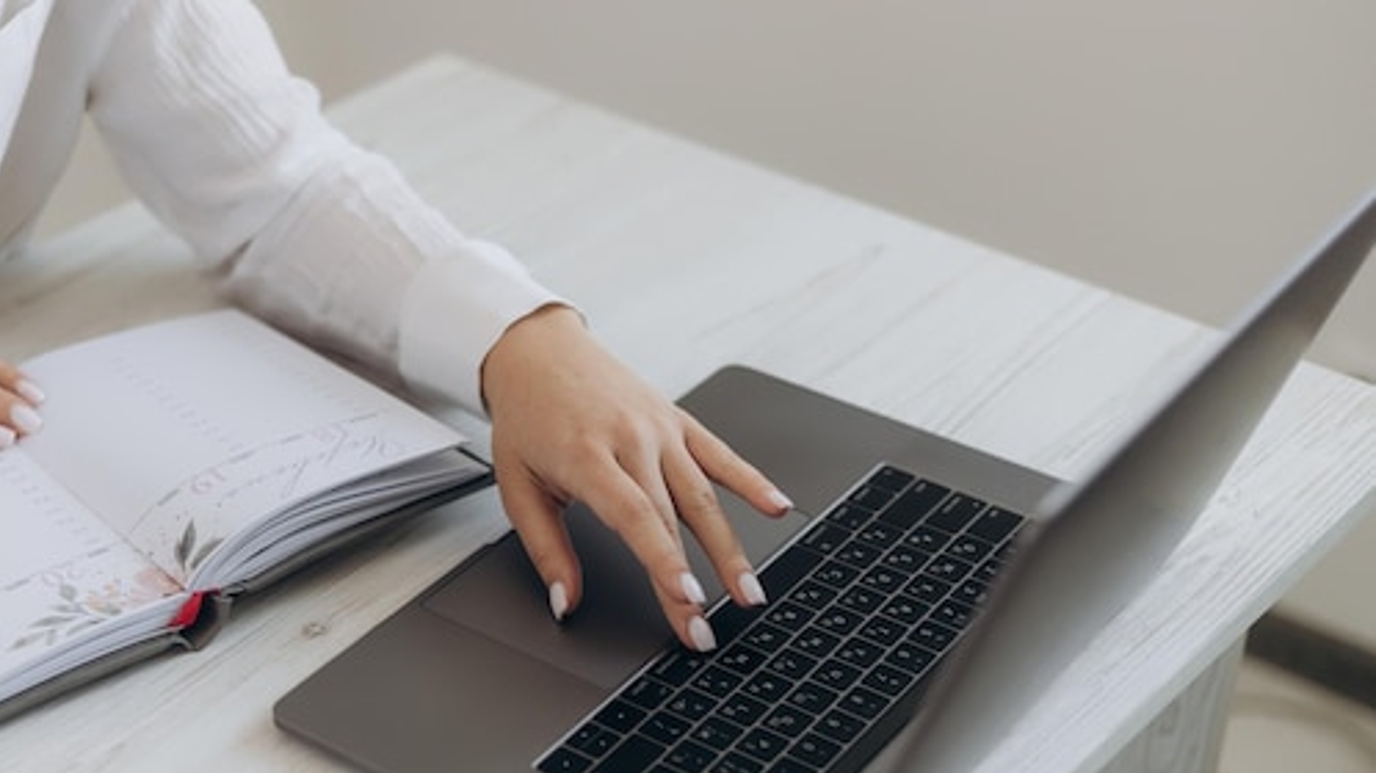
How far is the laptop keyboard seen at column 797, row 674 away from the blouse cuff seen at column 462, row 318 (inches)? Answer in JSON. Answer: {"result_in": 11.2}
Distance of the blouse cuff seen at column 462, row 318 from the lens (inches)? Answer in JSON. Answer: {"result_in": 64.7}
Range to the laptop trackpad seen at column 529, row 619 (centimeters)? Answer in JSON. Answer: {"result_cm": 151.3}
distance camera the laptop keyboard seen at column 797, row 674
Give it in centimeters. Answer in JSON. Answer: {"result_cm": 145.8}
